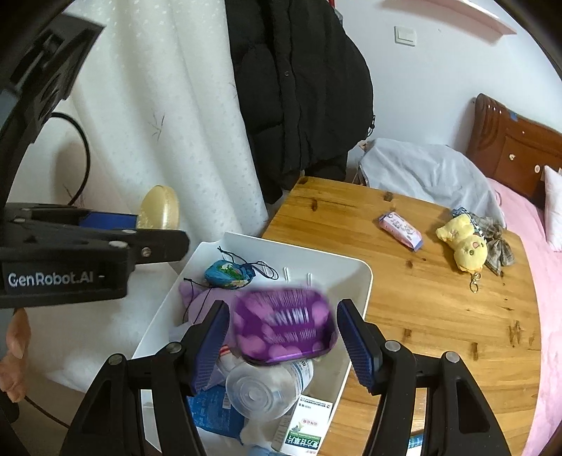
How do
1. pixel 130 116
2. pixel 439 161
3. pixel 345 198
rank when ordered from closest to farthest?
1. pixel 130 116
2. pixel 345 198
3. pixel 439 161

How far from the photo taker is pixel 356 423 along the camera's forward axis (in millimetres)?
197

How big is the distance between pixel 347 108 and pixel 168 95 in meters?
0.38

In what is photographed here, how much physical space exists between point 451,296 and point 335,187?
34.7cm

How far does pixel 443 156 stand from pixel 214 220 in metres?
0.77

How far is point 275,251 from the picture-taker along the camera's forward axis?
1.009ft

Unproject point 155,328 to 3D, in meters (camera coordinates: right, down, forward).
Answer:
(-0.169, 0.107, 0.240)

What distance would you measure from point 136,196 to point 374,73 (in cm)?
97.2

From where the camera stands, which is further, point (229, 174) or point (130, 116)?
point (229, 174)

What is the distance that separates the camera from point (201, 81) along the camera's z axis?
22.3 centimetres

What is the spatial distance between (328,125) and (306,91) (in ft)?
0.31

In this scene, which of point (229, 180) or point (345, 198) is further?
point (345, 198)

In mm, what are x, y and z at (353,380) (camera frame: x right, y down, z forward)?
(92, 172, 237)

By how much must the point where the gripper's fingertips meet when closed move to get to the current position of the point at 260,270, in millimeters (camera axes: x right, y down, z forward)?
(-36, -1, 207)

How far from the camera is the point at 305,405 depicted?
0.512 feet

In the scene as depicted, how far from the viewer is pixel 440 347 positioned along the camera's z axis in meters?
0.23

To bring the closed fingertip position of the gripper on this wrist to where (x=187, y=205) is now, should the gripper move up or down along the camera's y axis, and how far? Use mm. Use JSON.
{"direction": "up", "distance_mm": 96}

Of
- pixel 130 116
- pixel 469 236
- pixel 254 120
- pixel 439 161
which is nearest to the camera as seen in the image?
pixel 130 116

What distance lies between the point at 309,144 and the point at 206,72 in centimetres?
26.6

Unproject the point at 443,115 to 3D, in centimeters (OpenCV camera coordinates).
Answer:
(69.8, -57.7, 62.5)

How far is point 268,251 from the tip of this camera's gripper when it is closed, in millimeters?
187

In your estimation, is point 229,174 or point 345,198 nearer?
point 229,174

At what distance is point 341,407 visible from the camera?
0.22 metres

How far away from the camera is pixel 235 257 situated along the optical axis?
0.34 meters

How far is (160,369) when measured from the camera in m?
0.06

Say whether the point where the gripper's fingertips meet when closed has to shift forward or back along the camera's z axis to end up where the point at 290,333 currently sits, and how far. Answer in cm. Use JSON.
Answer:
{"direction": "back", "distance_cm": 3.1}

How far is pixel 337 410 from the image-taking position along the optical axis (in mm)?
214
